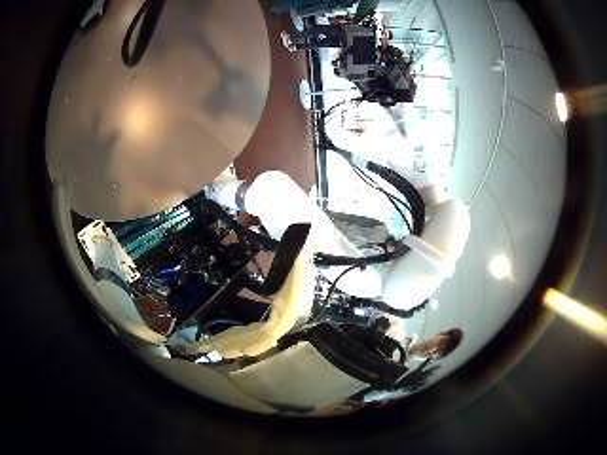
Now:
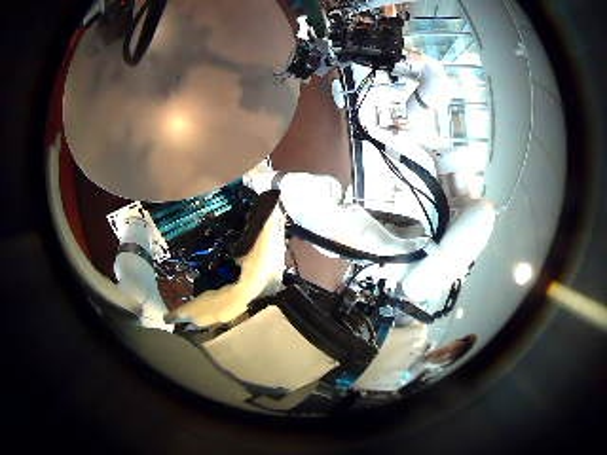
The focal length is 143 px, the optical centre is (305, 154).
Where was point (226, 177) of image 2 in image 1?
[186, 190]
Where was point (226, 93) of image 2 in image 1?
[187, 94]
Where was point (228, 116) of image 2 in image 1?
[188, 121]
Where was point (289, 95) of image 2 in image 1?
[256, 97]
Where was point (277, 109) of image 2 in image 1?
[243, 112]
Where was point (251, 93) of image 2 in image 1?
[215, 94]
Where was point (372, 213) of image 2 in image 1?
[336, 215]
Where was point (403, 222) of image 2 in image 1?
[368, 224]
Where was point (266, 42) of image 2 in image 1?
[237, 38]
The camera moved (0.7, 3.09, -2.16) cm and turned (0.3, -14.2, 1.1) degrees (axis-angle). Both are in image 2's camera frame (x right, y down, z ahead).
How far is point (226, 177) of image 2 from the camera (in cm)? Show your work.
In image 1: (186, 190)
Lens distortion: too large to triangulate
Depth by eye ≈ 36.4 cm
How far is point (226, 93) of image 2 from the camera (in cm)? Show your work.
In image 1: (187, 94)
Lens distortion: too large to triangulate
Depth by eye ≈ 35.5 cm
